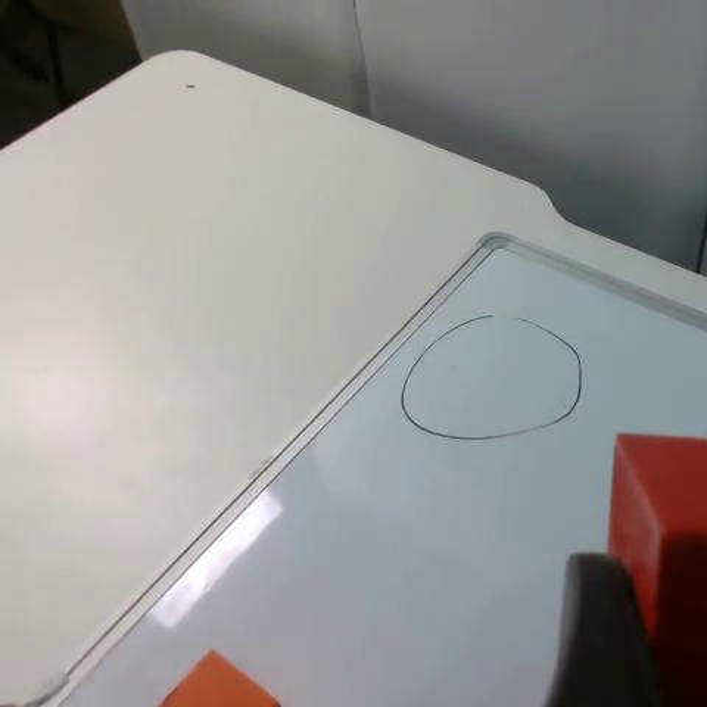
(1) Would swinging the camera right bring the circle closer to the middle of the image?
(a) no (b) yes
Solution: b
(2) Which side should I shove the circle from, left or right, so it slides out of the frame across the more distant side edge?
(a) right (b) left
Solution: a
